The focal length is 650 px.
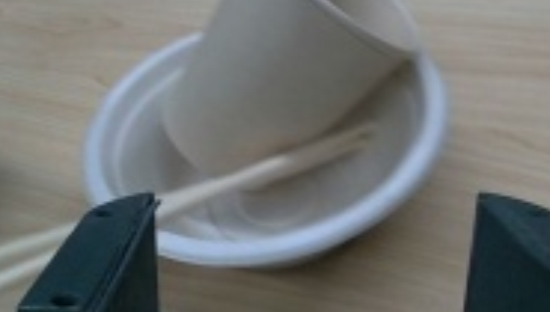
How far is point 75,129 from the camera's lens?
13.15 inches

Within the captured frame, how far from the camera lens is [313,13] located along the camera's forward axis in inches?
8.31

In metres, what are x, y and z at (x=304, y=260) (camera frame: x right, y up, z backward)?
(0.011, -0.040, -0.248)

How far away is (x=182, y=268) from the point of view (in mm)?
255

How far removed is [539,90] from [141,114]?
17.7cm

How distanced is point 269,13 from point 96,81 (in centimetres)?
17.5

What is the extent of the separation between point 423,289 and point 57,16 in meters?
0.310

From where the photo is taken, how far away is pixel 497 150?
0.273 metres

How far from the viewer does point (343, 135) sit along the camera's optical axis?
258mm

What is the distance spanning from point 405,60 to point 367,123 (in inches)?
1.33

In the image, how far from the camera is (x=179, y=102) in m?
0.256

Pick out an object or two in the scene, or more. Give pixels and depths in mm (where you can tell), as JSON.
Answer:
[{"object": "paper cup", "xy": [286, 34], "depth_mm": 217}, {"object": "white bowl", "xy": [405, 161]}]

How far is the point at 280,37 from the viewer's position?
8.60 inches

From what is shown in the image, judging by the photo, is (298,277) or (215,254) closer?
(215,254)

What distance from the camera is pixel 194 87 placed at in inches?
9.80

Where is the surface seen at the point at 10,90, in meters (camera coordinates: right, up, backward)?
(-0.153, 0.037, -0.371)
